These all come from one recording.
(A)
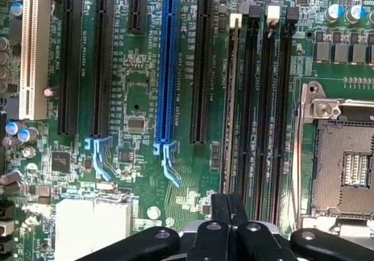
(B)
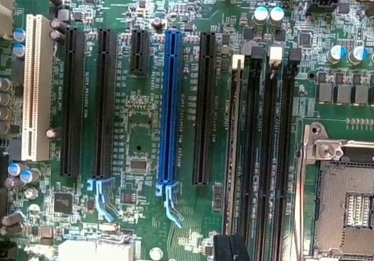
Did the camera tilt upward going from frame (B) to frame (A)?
no
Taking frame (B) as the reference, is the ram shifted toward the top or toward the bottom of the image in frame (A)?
toward the top
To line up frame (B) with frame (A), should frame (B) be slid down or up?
up
